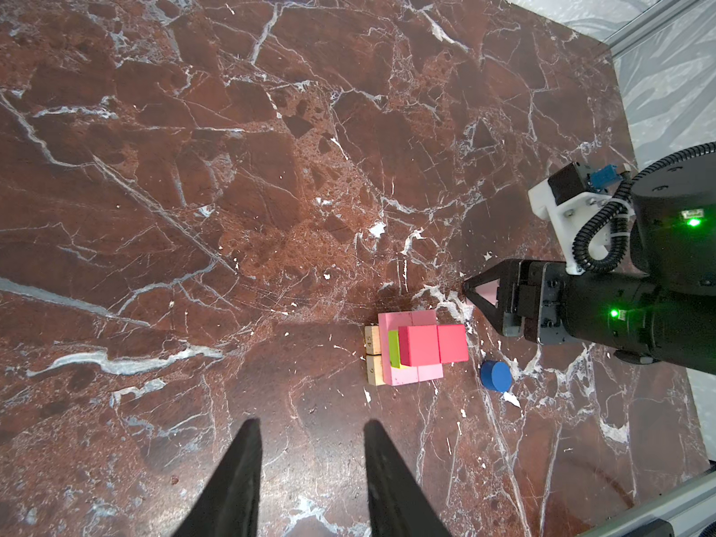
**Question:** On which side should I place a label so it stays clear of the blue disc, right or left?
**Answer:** left

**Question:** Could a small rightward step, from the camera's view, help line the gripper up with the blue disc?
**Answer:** yes

